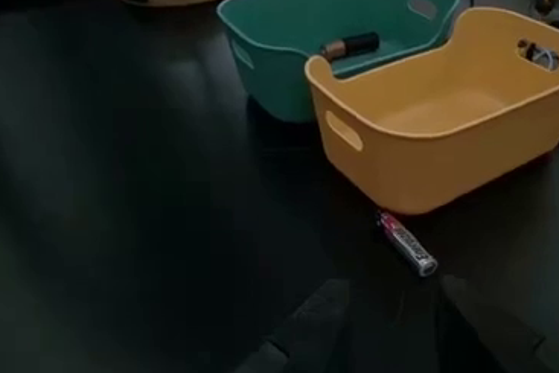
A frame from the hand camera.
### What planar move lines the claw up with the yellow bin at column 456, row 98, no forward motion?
right by 74 mm; up by 9 mm

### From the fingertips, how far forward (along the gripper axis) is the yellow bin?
around 262 mm

